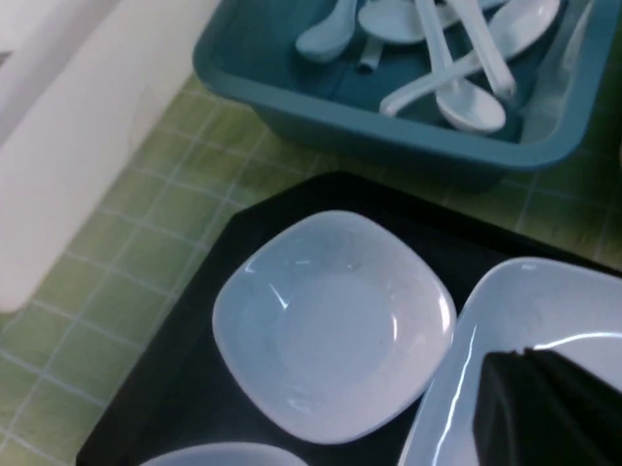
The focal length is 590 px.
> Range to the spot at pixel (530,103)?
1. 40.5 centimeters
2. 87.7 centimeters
1. 40.5 centimeters
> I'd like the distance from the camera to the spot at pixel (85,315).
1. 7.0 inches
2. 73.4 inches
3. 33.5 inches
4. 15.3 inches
4. 15.3 inches
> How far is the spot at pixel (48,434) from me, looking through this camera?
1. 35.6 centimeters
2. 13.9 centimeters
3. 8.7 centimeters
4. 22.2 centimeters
1. 35.6 centimeters
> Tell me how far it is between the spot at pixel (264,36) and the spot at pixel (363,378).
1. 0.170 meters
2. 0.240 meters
2. 0.240 meters
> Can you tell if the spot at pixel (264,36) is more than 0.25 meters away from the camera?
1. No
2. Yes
2. Yes
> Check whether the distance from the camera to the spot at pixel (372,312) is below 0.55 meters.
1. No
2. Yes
2. Yes
